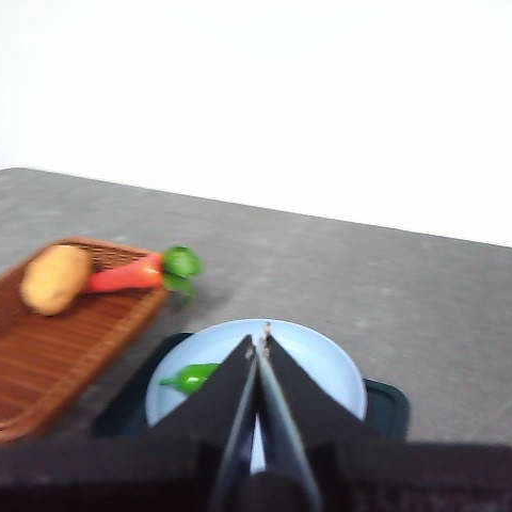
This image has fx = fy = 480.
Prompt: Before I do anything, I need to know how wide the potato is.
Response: 85 millimeters

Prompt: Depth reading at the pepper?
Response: 453 millimeters

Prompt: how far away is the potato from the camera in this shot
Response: 537 millimeters

